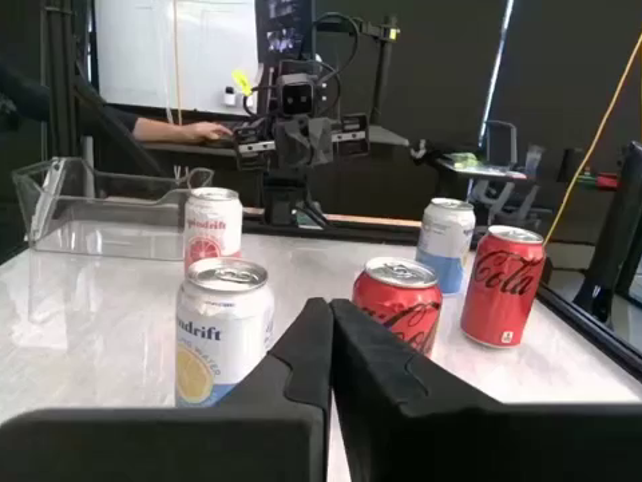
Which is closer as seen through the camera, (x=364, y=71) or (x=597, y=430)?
(x=597, y=430)

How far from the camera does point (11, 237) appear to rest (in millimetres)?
618

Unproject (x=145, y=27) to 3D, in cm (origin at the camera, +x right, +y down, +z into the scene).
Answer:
(-115.7, -140.4, 279.2)

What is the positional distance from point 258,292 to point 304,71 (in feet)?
1.325

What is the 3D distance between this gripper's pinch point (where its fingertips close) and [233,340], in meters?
0.172

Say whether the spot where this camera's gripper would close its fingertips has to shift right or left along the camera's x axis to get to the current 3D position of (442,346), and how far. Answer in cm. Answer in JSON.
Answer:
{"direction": "right", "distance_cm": 12.6}

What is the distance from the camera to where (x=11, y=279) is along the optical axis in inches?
19.55

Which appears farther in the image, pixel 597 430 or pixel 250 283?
pixel 250 283

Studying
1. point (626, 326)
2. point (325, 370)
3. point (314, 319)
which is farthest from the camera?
point (626, 326)

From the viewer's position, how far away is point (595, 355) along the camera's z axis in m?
0.503

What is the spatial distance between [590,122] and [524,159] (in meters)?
0.502

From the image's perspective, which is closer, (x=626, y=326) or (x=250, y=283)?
(x=250, y=283)

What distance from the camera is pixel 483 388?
0.414 m

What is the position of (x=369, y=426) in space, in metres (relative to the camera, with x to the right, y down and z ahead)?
(0.008, 0.030, 0.071)

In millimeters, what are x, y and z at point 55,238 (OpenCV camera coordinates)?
(-367, -3, 577)

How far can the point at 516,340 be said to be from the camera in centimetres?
48.5

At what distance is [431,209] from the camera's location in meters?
0.575

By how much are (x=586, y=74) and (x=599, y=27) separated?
0.281 m

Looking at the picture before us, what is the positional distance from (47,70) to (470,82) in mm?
2843

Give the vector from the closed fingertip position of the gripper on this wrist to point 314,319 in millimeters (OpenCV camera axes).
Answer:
(-4, -3, -17)

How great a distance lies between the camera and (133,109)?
299.2 cm

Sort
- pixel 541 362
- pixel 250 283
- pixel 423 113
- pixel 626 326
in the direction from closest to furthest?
pixel 250 283, pixel 541 362, pixel 626 326, pixel 423 113

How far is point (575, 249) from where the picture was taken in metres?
3.420

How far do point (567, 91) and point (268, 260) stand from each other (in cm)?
312.2

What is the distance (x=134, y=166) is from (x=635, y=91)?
3713 millimetres

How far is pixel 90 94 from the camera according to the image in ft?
2.261

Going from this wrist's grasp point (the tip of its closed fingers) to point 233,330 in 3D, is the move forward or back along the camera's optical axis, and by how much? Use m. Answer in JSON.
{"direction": "forward", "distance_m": 0.154}
